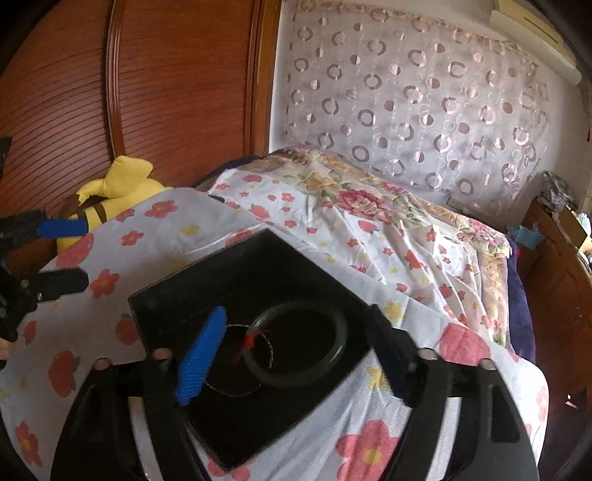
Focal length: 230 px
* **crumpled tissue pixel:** no crumpled tissue in view
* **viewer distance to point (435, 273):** 62.4 cm
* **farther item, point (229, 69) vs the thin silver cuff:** point (229, 69)
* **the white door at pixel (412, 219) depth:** not in frame
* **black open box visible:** YES
